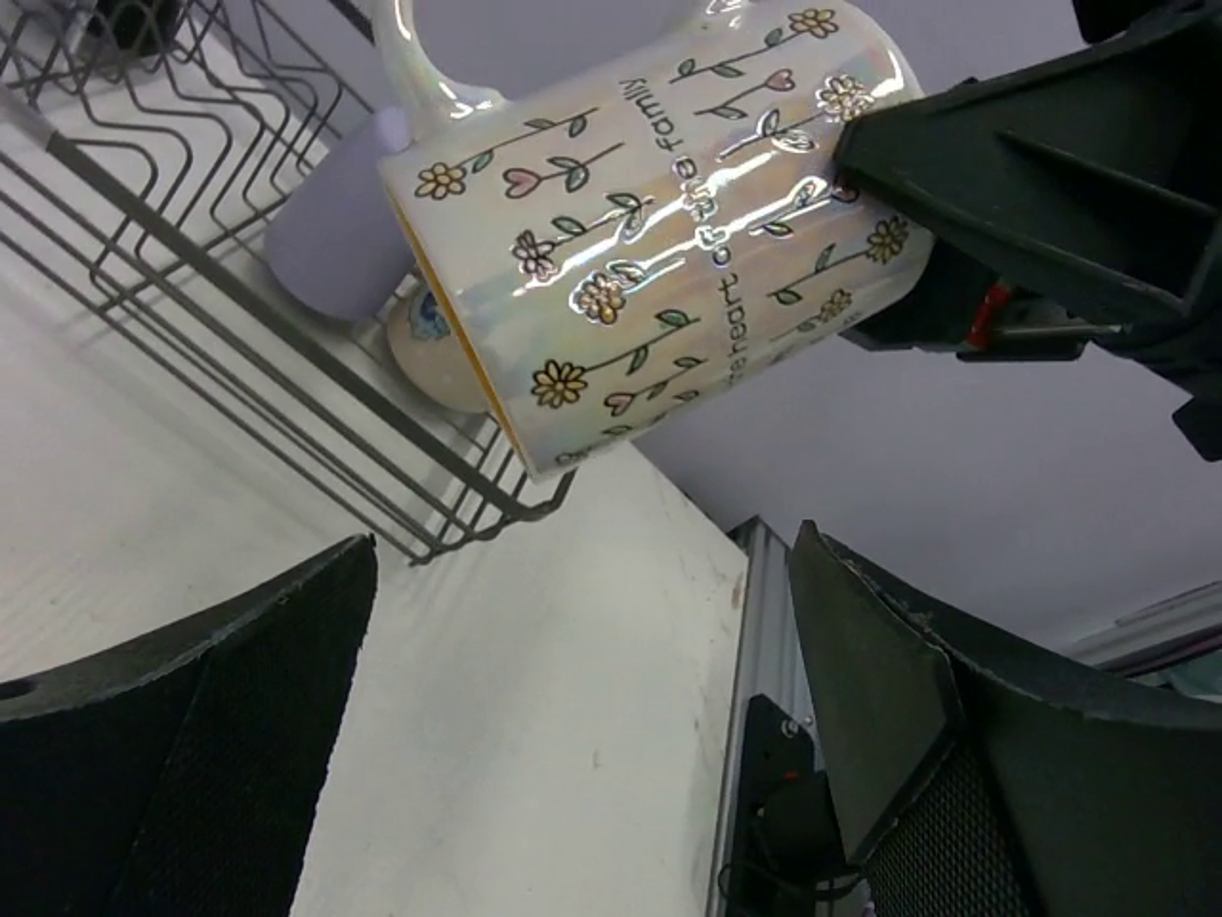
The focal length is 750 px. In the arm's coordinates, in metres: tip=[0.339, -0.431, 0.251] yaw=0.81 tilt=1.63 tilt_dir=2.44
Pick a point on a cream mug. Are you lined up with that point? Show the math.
Cream mug: pixel (634, 234)
Spot straight below the gripper: (166, 881)
Error right in the image ≈ -0.025 m, ignoring height (the point only appears right of the landing spot because of the viewpoint)
Error up in the image ≈ 0.052 m
Image right, in the arm's axes = (cos(yaw), sin(yaw)) = (cos(0.81), sin(0.81)) = (0.689, 0.724)
Image up, in the arm's axes = (-sin(yaw), cos(yaw)) = (-0.724, 0.689)
Move = error right × image right + error up × image up = -0.025 × (0.689, 0.724) + 0.052 × (-0.724, 0.689) = (-0.055, 0.018) m
Goal = tip + move = (0.339, -0.431) + (-0.055, 0.018) = (0.284, -0.413) m
Length of the move = √((-0.055)² + 0.018²) = 0.058 m
Lined up (within 0.02 m)? 0.058 ≥ 0.02, so no
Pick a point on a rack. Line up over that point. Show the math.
Rack: pixel (155, 142)
Spot straight below the gripper: (166, 881)
Error right in the image ≈ -0.168 m
Error up in the image ≈ 0.352 m
Image right, in the arm's axes = (cos(yaw), sin(yaw)) = (cos(0.81), sin(0.81)) = (0.689, 0.724)
Image up, in the arm's axes = (-sin(yaw), cos(yaw)) = (-0.724, 0.689)
Move = error right × image right + error up × image up = -0.168 × (0.689, 0.724) + 0.352 × (-0.724, 0.689) = (-0.371, 0.121) m
Goal = tip + move = (0.339, -0.431) + (-0.371, 0.121) = (-0.032, -0.310) m
Length of the move = √((-0.371)² + 0.121²) = 0.390 m
Lined up before the move (within 0.02 m)? 0.390 ≥ 0.02, so no
